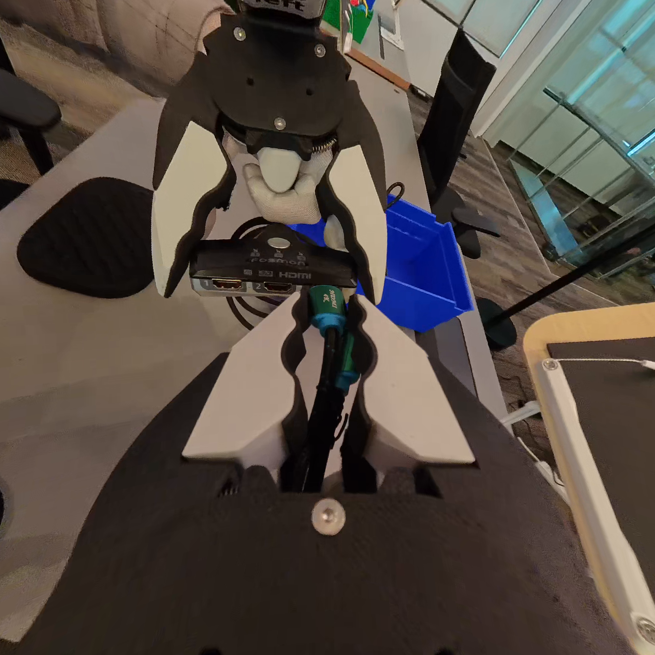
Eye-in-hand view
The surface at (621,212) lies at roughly 4.1m from the camera.
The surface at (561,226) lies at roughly 3.4m from the camera.
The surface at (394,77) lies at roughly 1.4m from the camera.
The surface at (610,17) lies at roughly 3.3m from the camera.
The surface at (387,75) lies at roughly 1.4m from the camera.
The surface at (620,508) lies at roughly 0.2m from the camera.
